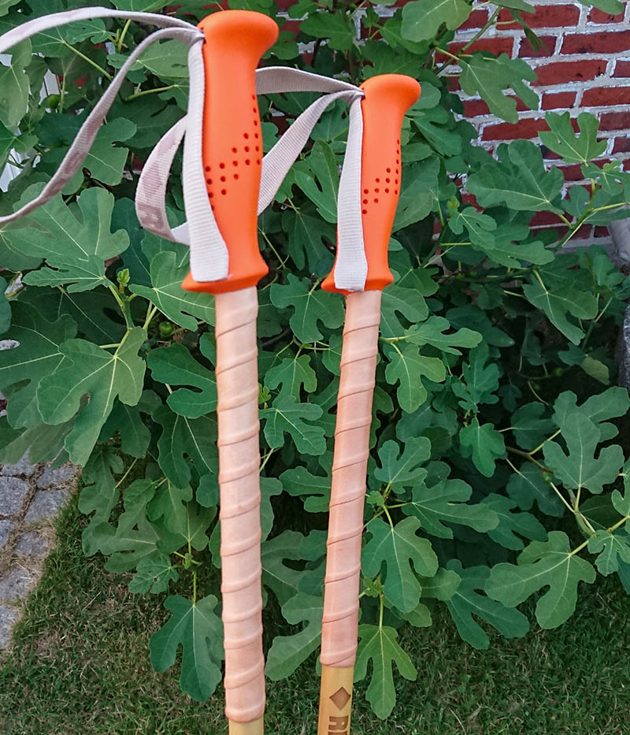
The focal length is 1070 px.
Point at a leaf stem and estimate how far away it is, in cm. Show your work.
Location: (88, 60)
Edges: (61, 40), (112, 78)
Size in the image = √((112 - 61)² + (78 - 40)²) = 64 px
Actual size ≈ 5.8 cm
Distance from the camera = focal length × actual size / size in the image = 1070 × 5.8 / 64 = 97.0 cm
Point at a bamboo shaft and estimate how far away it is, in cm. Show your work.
Location: (240, 507)
Edges: (234, 293), (243, 734)
Size in the image = √((243 - 234)² + (734 - 293)²) = 441 px
Actual size ≈ 27.0 cm
Distance from the camera = focal length × actual size / size in the image = 1070 × 27.0 / 441 = 65.5 cm
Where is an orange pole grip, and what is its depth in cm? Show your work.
Location: (234, 138)
Edges: (231, 289), (234, 10)
Size in the image = √((234 - 231)² + (289 - 10)²) = 279 px
Actual size ≈ 16.1 cm
Distance from the camera = focal length × actual size / size in the image = 1070 × 16.1 / 279 = 61.7 cm
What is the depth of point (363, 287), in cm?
68.5
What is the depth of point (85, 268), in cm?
84.8
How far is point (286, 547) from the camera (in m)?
1.06
